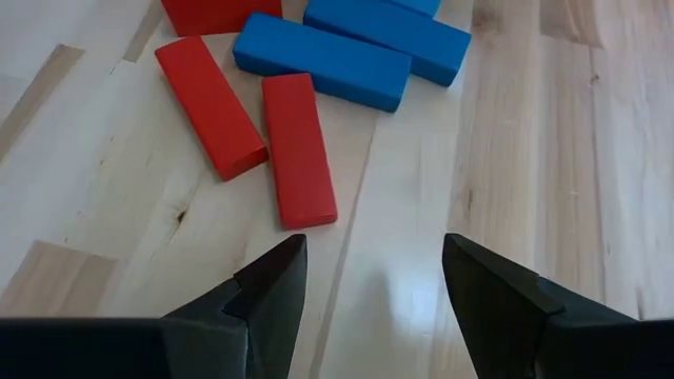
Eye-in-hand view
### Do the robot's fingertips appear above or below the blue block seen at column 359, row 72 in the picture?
below

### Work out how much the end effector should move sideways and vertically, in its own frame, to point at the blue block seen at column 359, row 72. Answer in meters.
left by 0.003 meters, up by 0.052 meters

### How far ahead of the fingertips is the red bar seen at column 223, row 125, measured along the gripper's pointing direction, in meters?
0.061 meters

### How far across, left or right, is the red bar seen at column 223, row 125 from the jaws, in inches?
left by 2.6 inches

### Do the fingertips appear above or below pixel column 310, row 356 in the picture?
above

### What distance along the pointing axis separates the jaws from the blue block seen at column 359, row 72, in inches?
3.5 inches

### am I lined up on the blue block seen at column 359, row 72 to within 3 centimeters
no

